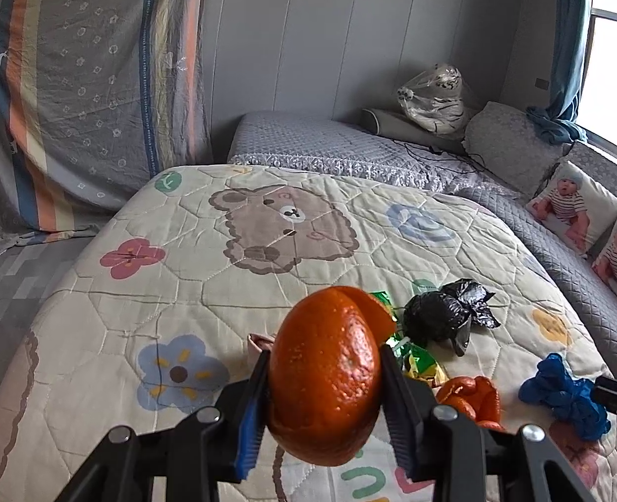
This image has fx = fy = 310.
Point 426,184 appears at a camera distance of one hundred twenty centimetres.
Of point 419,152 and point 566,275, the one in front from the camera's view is point 566,275.
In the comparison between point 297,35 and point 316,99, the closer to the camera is point 297,35.
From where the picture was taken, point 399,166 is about one hundred twenty centimetres away.
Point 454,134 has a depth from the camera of one hundred eighty-two centimetres.
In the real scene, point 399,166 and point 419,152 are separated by forty-six centimetres, point to point.
